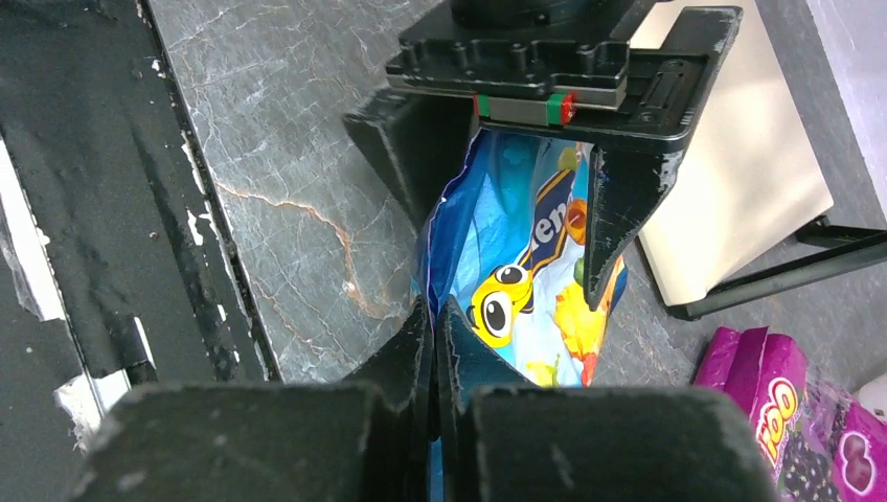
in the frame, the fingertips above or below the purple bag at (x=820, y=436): Above.
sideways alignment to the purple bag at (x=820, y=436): Right: 26.6cm.
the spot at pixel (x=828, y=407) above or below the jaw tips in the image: Below.
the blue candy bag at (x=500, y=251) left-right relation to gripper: Right.
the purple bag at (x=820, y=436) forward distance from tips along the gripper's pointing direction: 1.6cm.
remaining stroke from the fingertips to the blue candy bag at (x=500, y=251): 1.5cm.
